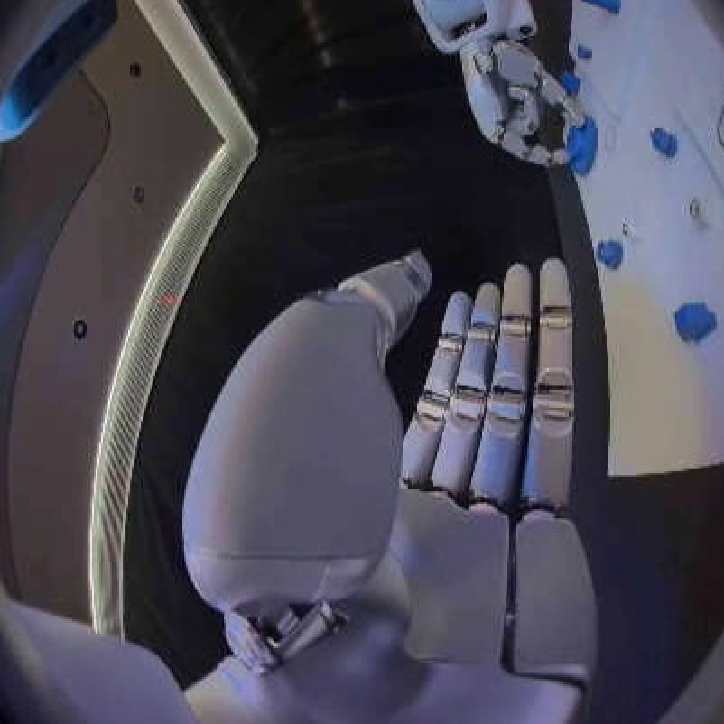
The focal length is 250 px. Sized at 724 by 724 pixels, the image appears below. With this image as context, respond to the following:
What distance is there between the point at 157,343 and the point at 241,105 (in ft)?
5.027

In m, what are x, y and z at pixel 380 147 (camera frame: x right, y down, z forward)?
(0.070, -0.761, 0.924)

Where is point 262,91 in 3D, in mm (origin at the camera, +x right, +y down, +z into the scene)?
(-735, -1502, 1234)

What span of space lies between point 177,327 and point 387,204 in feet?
3.613

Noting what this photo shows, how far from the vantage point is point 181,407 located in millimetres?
872

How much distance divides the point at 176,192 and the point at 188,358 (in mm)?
920

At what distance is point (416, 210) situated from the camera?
29.00 inches

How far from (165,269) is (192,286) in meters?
0.176

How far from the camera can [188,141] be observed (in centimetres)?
114.1

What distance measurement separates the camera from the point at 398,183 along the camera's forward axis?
31.83 inches

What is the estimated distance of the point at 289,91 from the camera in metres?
1.195

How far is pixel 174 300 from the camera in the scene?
3.437ft

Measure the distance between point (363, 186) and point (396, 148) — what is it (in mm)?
216

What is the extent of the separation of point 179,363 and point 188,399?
0.624 feet

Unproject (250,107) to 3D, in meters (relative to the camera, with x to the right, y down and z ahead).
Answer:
(-0.888, -1.524, 1.364)

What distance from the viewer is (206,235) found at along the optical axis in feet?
4.017

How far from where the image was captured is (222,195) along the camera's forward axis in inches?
52.04

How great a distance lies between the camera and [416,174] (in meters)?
0.789
